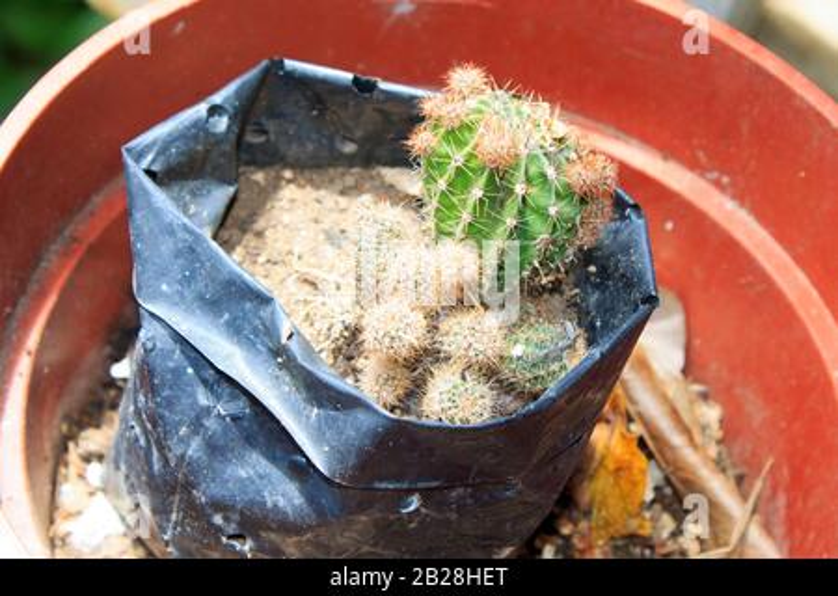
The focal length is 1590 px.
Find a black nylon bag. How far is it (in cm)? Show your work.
Location: (269, 388)
Edge pixels: (123, 157), (518, 541)
Size in pixels = sqrt((518 - 123)**2 + (541 - 157)**2) = 551 px
Physical size ~ 11.8 cm
Distance = focal length * physical size / size in pixels = 1590 * 11.8 / 551 = 34.1 cm
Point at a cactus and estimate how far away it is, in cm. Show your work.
Location: (509, 172)
Edge pixels: (421, 103), (594, 241)
Size in pixels = sqrt((594 - 421)**2 + (241 - 103)**2) = 221 px
Physical size ~ 4.5 cm
Distance = focal length * physical size / size in pixels = 1590 * 4.5 / 221 = 32.4 cm
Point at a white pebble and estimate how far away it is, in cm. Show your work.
Location: (94, 526)
Edge pixels: (69, 544), (114, 509)
Size in pixels = sqrt((114 - 69)**2 + (544 - 509)**2) = 57 px
Physical size ~ 1.4 cm
Distance = focal length * physical size / size in pixels = 1590 * 1.4 / 57 = 39.1 cm
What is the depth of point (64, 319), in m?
0.38
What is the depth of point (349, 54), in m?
0.40
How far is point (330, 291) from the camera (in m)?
0.35
